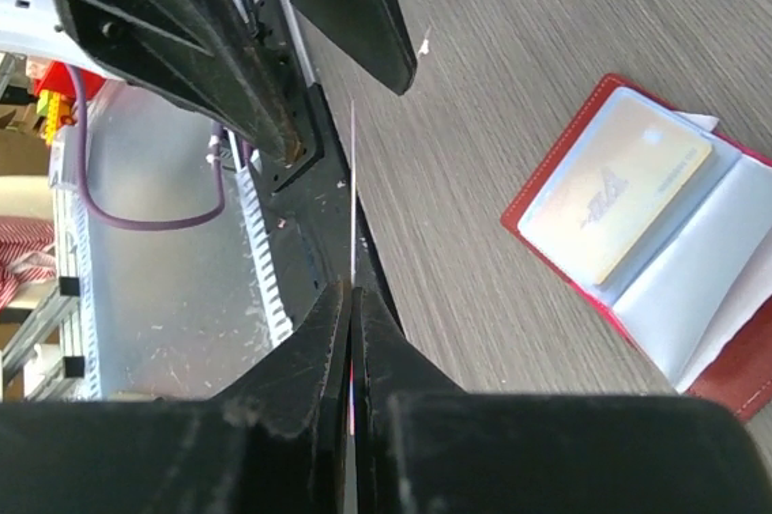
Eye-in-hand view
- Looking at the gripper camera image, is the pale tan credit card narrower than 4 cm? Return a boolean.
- false
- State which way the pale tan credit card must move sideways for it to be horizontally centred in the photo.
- left
